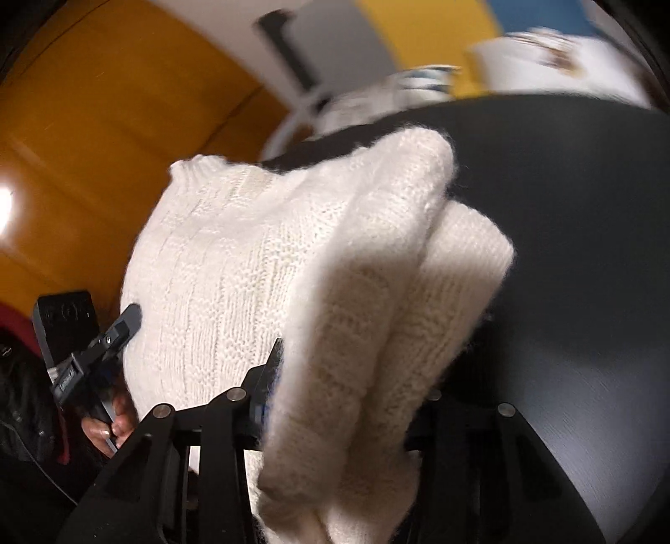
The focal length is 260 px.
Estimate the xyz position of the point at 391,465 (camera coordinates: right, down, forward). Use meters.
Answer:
(0.020, 0.063, 0.069)

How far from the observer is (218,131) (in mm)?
1136

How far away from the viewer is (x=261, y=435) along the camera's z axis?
0.07 meters

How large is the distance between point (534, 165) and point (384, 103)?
1.869 ft

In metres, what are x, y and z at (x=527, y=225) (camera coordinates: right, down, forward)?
(0.143, -0.040, 0.145)

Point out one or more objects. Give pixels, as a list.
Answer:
- black table [565,209]
- sweater [292,250]
- orange wooden wall [104,125]

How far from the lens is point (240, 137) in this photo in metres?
1.23

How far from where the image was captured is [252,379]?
3.32 inches

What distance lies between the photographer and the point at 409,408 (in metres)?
0.07

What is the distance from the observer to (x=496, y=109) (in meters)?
0.21

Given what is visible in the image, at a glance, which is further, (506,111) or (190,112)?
(190,112)

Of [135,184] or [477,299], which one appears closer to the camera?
[477,299]

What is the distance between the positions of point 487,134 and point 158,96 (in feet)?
4.79

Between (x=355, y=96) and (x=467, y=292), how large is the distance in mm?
834

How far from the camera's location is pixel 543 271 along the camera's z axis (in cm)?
12.6

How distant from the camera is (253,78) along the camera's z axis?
3.935 ft

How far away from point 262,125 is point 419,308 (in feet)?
5.31

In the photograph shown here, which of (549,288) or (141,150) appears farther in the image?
(141,150)
